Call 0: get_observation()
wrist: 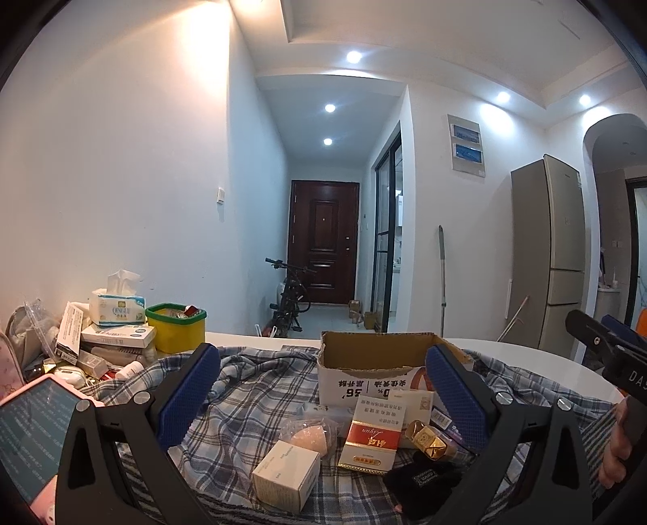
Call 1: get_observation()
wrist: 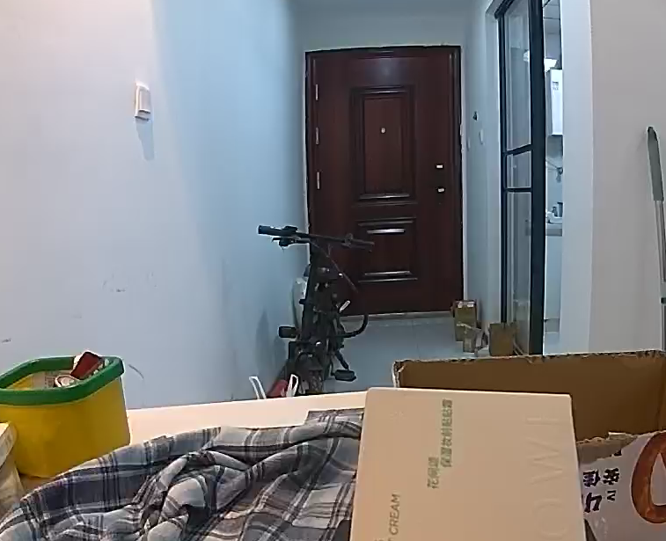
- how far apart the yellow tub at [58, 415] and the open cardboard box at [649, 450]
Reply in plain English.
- A straight line from the yellow tub at [58, 415] to the open cardboard box at [649, 450] would be 44.6 cm long.
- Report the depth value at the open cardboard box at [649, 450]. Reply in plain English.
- The distance from the camera to the open cardboard box at [649, 450] is 21.9 cm.
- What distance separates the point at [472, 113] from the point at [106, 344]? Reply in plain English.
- Taking depth into account, the point at [472, 113] and the point at [106, 344] are 329.2 cm apart.
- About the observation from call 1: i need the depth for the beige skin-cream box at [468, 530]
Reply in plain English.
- The beige skin-cream box at [468, 530] appears at a camera distance of 8.0 cm.
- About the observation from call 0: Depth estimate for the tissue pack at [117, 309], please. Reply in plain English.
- In camera coordinates, the tissue pack at [117, 309] has a depth of 38.9 cm.
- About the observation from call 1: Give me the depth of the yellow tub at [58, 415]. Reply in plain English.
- The range from the camera to the yellow tub at [58, 415] is 41.8 cm.
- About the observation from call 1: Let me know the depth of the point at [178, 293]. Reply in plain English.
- The point at [178, 293] is at a depth of 160.3 cm.
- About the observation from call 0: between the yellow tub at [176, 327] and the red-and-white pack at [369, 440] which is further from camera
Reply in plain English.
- Of the pair the yellow tub at [176, 327] and the red-and-white pack at [369, 440], the one farther out is the yellow tub.
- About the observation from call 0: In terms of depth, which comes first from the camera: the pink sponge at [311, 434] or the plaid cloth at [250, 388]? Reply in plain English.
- Of the plaid cloth at [250, 388] and the pink sponge at [311, 434], the one nearer the lens is the pink sponge.
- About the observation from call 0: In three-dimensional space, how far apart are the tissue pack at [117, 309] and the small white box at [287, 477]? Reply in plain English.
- The distance separating the tissue pack at [117, 309] and the small white box at [287, 477] is roughly 47.9 cm.
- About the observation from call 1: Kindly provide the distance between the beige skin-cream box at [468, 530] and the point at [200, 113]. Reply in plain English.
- The real-world distance between the beige skin-cream box at [468, 530] and the point at [200, 113] is approximately 191.6 cm.
